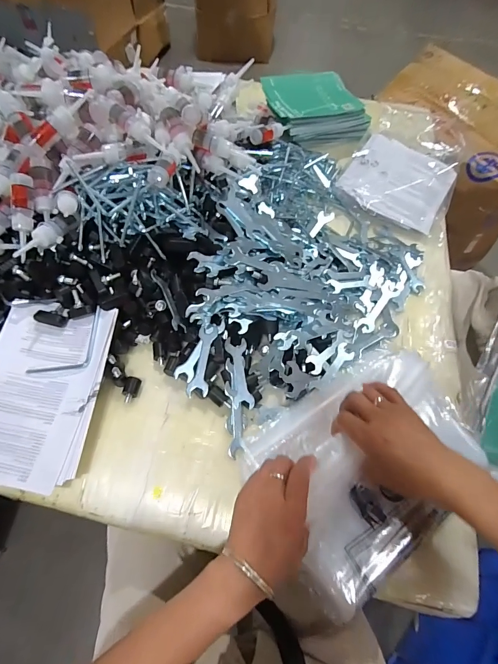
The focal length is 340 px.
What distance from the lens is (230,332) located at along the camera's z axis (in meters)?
0.473

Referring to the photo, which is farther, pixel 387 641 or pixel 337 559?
pixel 387 641

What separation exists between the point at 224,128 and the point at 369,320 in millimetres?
368

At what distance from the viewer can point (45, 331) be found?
48.1 centimetres

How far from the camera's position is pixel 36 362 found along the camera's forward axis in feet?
1.510

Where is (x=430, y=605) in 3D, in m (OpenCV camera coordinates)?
(0.196, 0.296, 0.372)

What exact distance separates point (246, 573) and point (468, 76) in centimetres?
209.5

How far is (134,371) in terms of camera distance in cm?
47.2

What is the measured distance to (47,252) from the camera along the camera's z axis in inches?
18.39

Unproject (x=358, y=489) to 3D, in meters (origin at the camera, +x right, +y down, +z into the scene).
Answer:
(0.126, 0.180, 0.394)

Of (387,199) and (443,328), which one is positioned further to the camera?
(387,199)

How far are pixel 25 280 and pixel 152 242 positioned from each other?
18.0 cm

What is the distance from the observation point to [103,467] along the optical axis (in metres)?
0.413

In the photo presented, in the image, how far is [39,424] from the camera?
41.5 centimetres

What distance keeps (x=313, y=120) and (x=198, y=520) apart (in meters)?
0.745

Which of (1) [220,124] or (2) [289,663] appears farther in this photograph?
(1) [220,124]

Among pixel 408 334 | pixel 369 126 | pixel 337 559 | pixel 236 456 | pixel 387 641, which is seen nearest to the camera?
pixel 337 559

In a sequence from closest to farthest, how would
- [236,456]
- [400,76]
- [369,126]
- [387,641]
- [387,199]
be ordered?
[236,456], [387,199], [369,126], [387,641], [400,76]

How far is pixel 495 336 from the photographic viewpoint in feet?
1.612

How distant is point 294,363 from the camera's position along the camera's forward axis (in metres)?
0.462

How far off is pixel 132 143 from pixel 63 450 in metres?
0.413

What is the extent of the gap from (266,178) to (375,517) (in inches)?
22.36

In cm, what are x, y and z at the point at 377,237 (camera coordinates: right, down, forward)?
(23.2, -17.1, 62.2)
